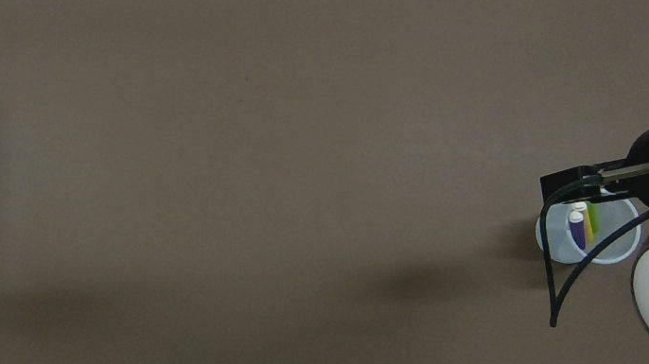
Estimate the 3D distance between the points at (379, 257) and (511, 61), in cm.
33.8
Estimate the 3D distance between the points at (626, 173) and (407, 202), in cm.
36.1
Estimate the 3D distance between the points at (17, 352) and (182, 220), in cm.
27.5
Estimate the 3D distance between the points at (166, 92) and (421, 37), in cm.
37.1
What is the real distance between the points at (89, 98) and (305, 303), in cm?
40.7
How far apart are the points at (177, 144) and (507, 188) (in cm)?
45.8
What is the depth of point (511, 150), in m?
0.894
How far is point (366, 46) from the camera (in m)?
0.921
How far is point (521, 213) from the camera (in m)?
0.887
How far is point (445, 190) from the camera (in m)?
0.888
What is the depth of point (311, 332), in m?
0.859
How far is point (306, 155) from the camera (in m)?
0.892
